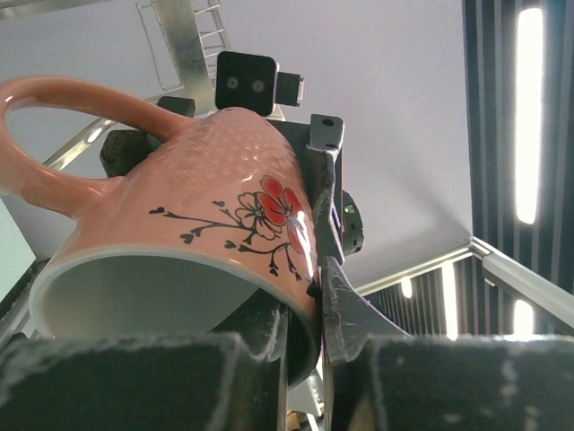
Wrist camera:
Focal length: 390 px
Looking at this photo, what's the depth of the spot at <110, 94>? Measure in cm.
That's 13.4 cm.
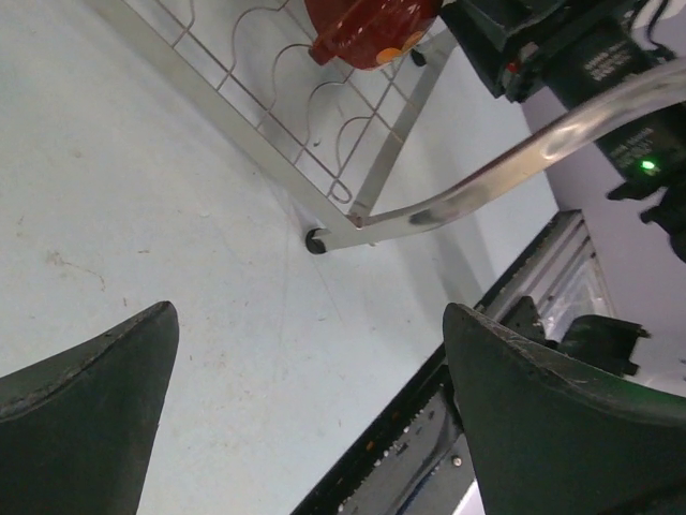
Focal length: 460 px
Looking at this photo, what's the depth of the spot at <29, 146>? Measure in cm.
That's 27.7 cm.
